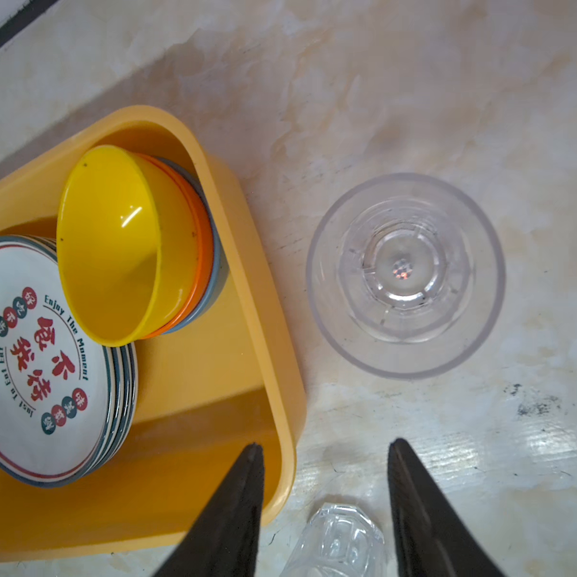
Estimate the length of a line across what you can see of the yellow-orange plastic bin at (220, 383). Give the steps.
True size ~ 25.0 cm
Edge pixels: (30, 162), (147, 547)
Size in pixels = sqrt((147 - 30)**2 + (547 - 162)**2) = 402 px
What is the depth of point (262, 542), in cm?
27.6
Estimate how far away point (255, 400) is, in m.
0.262
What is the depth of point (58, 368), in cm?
28.1
